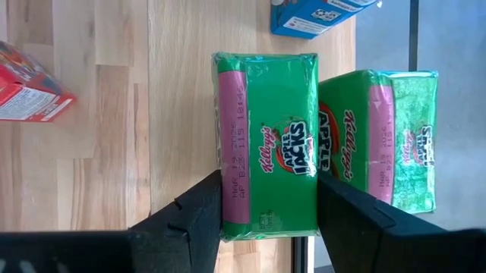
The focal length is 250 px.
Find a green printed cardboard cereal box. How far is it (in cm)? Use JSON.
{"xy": [266, 83], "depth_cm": 8.8}
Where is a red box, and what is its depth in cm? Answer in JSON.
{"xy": [36, 98], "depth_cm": 21.6}
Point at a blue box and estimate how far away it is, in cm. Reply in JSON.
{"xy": [302, 18], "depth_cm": 18.4}
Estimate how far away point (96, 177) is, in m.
0.312
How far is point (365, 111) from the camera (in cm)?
10.8
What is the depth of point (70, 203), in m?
0.304
